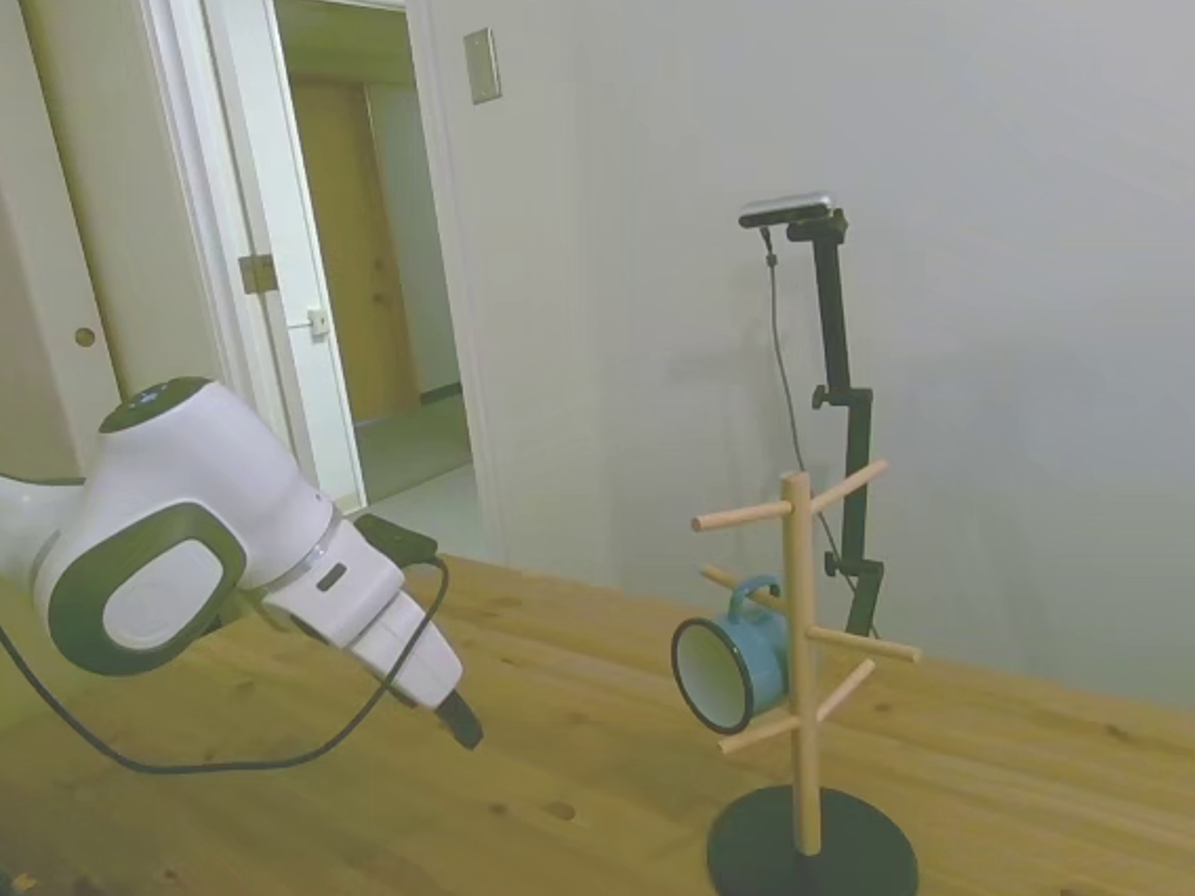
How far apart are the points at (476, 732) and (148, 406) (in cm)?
34.6
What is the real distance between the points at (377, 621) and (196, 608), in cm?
11.1
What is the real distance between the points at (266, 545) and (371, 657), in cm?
9.7
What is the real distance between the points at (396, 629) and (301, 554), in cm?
7.9
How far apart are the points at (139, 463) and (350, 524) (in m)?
0.144
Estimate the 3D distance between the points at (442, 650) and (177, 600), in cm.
17.0
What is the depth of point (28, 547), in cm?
51.9
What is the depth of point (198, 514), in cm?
48.2
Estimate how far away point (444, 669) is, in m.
0.552
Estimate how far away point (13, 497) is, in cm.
53.1
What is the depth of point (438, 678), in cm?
55.0
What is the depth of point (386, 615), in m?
0.536
